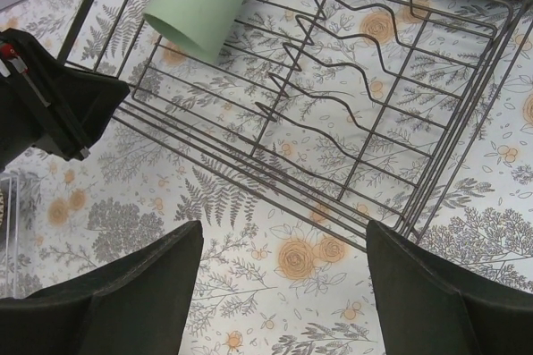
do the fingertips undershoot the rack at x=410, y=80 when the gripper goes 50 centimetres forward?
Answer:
No.
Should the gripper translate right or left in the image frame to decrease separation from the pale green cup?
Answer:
Left.
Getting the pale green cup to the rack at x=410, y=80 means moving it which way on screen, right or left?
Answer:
Right.
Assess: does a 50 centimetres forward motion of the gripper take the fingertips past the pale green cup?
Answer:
Yes.
